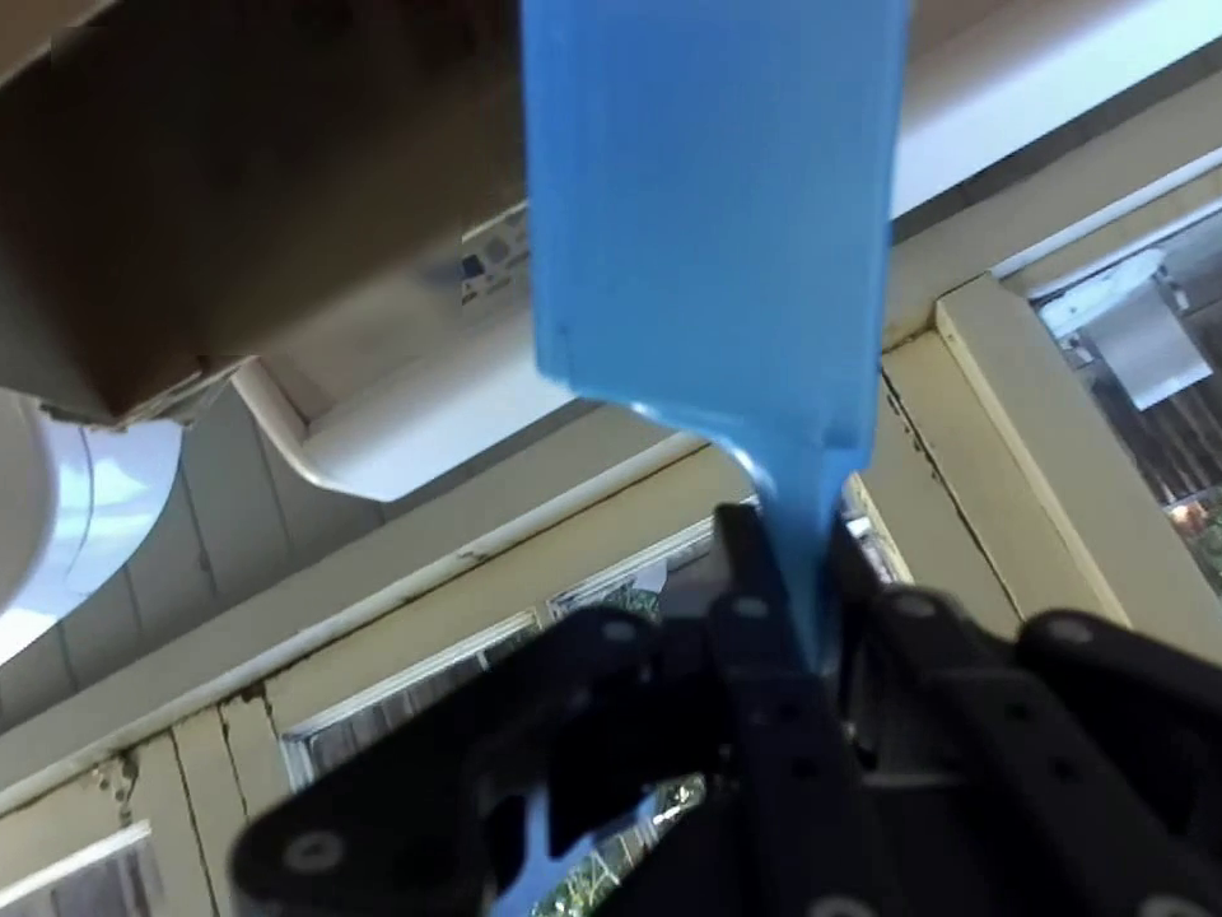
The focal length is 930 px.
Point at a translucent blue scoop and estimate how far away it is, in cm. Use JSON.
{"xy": [713, 103], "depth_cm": 13.3}
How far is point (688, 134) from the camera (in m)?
0.135
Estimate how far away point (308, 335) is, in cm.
26.9
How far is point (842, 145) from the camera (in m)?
0.132
